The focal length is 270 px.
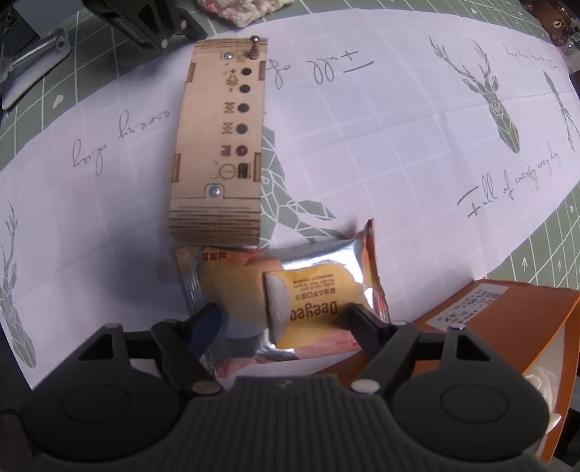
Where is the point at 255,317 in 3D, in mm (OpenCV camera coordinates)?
(-18, 41, 150)

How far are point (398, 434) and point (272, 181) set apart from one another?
0.171 metres

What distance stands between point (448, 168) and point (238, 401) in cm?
23.7

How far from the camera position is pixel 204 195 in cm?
10.9

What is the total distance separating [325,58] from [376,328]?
215mm

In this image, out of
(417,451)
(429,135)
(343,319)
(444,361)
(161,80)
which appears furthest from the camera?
(429,135)

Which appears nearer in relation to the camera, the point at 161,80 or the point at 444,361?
the point at 444,361

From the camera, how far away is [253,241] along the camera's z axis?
125 mm

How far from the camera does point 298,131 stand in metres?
0.189

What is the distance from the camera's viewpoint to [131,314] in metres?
0.173

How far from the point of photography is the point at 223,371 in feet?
0.530

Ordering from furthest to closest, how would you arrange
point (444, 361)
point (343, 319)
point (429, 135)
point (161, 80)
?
1. point (429, 135)
2. point (161, 80)
3. point (343, 319)
4. point (444, 361)

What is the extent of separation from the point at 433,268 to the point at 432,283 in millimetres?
12

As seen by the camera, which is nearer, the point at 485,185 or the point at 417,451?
the point at 417,451

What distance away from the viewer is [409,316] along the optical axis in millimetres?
196

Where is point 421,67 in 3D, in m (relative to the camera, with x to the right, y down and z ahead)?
(0.134, -0.175, 0.203)

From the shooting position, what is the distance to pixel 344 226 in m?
0.191

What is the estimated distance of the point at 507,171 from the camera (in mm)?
212

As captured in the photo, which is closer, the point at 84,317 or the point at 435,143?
the point at 84,317

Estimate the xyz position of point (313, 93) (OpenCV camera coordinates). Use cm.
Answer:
(2.1, -11.9, 19.1)

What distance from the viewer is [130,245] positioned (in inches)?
6.86

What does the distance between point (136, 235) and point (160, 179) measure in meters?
0.044

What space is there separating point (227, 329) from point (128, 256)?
9.3 centimetres
